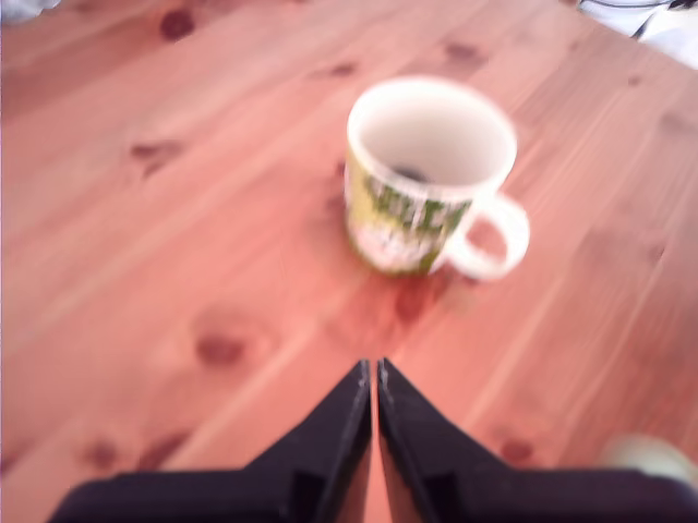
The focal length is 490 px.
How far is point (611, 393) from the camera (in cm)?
26.2
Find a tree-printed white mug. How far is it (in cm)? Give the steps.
Position in the image: (432, 151)
Edge pixels: (433, 270), (444, 80)
Apparent size = sqrt((444 - 433)**2 + (270 - 80)**2) = 190 px
True size ~ 10.2 cm
Depth = focal length * true size / apparent size = 490 * 10.2 / 190 = 26.3 cm
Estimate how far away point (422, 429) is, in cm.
8.8
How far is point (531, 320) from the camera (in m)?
0.281
